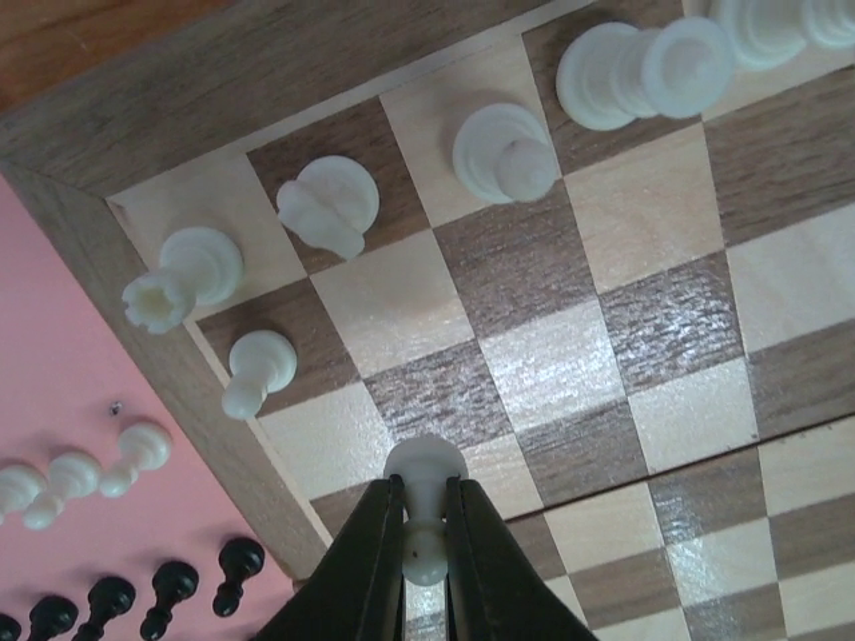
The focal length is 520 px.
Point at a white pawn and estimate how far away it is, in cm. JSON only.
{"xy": [143, 444], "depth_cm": 15.8}
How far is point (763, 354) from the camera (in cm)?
13.1
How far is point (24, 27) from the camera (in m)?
0.122
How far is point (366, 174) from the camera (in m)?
0.108
